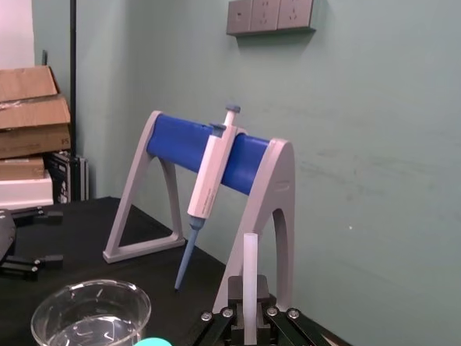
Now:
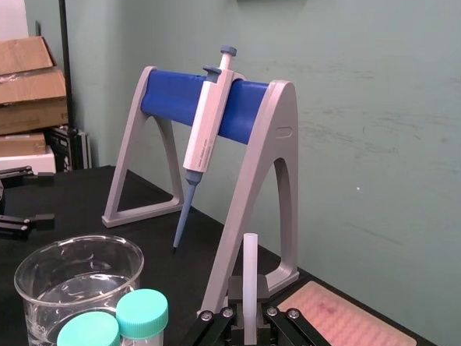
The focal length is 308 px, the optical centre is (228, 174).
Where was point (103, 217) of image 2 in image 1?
[105, 253]
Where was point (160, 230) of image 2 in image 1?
[160, 267]
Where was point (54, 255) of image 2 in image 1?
[66, 299]
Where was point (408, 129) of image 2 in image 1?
[397, 174]
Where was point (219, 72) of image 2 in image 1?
[224, 127]
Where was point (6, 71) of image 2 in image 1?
[11, 97]
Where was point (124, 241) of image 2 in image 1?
[134, 287]
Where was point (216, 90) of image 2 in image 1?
[221, 144]
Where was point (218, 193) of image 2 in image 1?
[214, 225]
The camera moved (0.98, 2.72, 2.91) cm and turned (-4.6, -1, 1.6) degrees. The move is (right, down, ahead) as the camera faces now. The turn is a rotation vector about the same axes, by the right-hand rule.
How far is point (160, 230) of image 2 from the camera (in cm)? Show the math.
Same point in image 1: (160, 267)
Lens distortion: small
With the camera's turn undone = (160, 267) rotated by (4.6, 1, -1.6) degrees = (169, 242)
Disparity in y = 242 − 230 = 12 px
Pixels from centre = 242 − 174 = 68 px
Depth = (focal length × move down − pixels from centre × move ahead) ÷ disparity = (308 × 2.72 − 68 × 2.91) ÷ 12 = (837.76 − 197.88) ÷ 12 = 639.88 ÷ 12 = 53.3 cm
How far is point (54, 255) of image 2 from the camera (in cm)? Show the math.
Same point in image 1: (66, 299)
Lens distortion: small
With the camera's turn undone = (66, 299) rotated by (4.6, 1, -1.6) degrees = (80, 274)
Disparity in x = 80 − 54 = 26 px
Pixels from centre = 80 − 228 = -148 px
Depth = (focal length × move right − pixels from centre × move ahead) ÷ disparity = (308 × 0.98 − (-148) × 2.91) ÷ 26 = (301.84 − (-430.68)) ÷ 26 = 732.52 ÷ 26 = 28.2 cm
